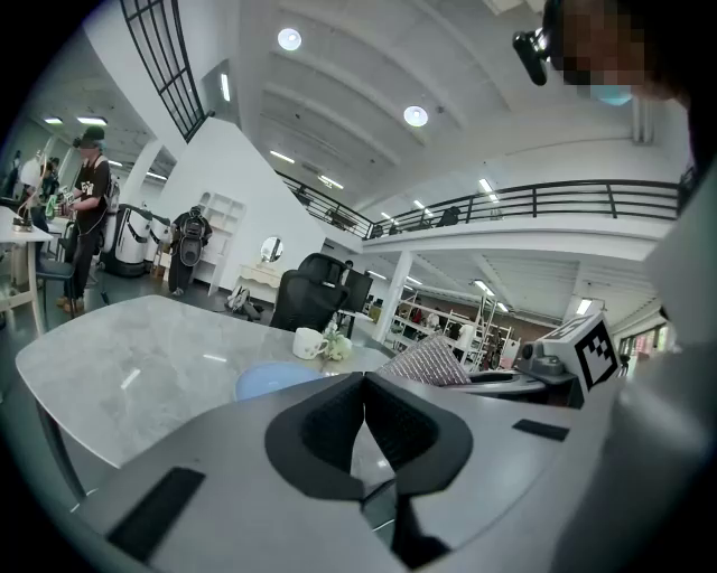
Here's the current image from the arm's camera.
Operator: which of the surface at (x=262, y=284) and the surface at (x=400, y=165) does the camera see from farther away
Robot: It's the surface at (x=400, y=165).
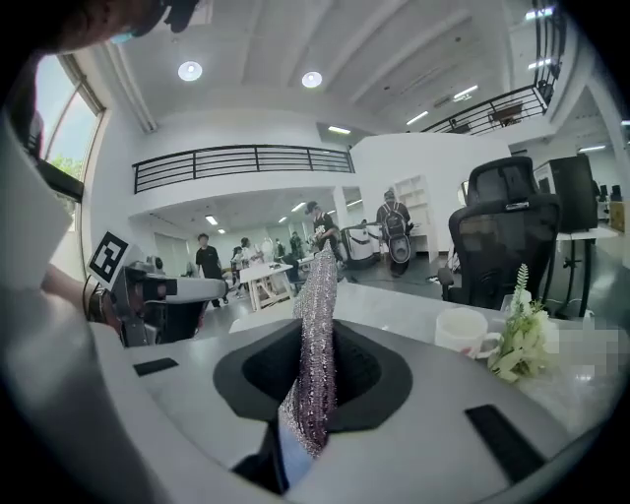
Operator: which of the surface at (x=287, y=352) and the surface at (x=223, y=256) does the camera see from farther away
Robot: It's the surface at (x=223, y=256).
